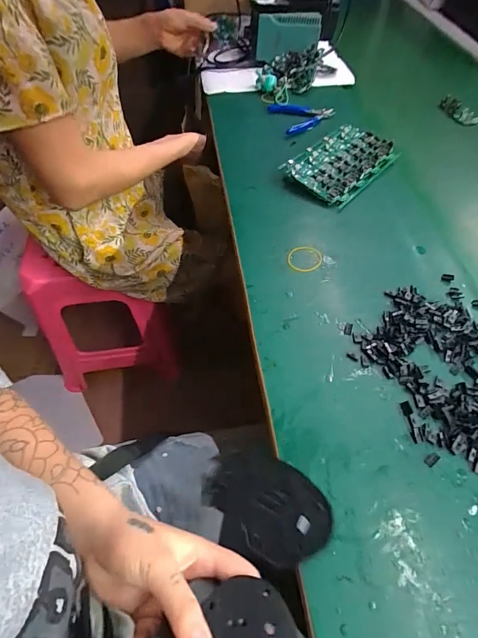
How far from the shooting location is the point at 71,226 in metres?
0.667

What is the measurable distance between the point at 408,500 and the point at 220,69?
0.917m

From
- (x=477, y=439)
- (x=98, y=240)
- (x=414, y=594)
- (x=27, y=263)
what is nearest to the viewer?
(x=414, y=594)

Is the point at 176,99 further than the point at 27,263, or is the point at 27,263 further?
the point at 176,99

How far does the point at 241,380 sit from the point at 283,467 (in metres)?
0.841

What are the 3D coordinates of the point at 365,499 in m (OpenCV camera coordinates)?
(0.115, 0.164, 0.328)

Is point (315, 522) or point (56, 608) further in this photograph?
point (315, 522)

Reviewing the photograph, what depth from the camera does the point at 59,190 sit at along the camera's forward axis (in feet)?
1.792

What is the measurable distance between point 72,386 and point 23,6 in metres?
0.996

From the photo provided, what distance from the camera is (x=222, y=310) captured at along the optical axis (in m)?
1.083

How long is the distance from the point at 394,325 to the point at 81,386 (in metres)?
1.052

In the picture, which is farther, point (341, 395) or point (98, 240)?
point (98, 240)

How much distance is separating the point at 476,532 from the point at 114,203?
2.357 feet

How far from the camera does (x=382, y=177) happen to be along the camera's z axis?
0.600m

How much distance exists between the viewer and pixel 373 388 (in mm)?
392

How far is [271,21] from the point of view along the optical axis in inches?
30.05

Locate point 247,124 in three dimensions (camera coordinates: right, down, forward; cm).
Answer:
(1.8, -40.4, 75.4)

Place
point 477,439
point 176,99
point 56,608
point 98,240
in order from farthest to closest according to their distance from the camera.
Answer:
point 176,99 > point 98,240 > point 477,439 > point 56,608

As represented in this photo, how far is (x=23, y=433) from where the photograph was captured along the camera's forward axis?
12.98 inches

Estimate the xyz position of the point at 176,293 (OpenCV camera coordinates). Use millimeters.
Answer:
(-145, -59, 841)

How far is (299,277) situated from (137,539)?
0.348 metres

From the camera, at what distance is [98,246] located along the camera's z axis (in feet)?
2.280

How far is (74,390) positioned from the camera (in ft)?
3.891
